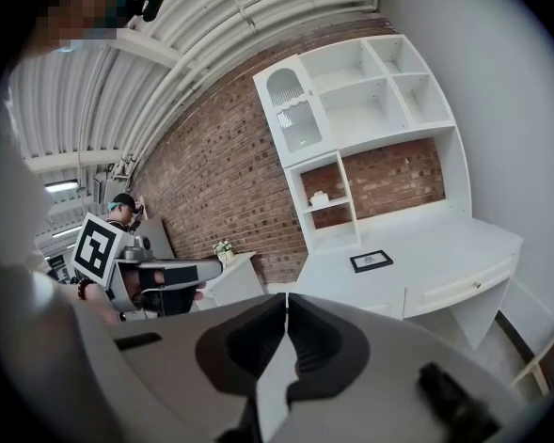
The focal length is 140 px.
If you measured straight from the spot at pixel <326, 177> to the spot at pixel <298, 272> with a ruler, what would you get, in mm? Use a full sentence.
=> Taking depth into account, the spot at pixel <326, 177> and the spot at pixel <298, 272> are 841 millimeters apart.
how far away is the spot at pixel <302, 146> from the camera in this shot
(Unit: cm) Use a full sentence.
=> Looking through the camera, the spot at pixel <302, 146> is about 67.0 centimeters away.
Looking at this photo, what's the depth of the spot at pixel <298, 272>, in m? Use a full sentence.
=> The range from the camera to the spot at pixel <298, 272> is 1.224 meters.
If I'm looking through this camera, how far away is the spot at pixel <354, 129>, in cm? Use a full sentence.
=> The z-distance from the camera to the spot at pixel <354, 129> is 74.8 centimeters.
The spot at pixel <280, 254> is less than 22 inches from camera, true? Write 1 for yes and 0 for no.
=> 0
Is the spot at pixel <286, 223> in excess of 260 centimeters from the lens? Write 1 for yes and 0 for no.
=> 0
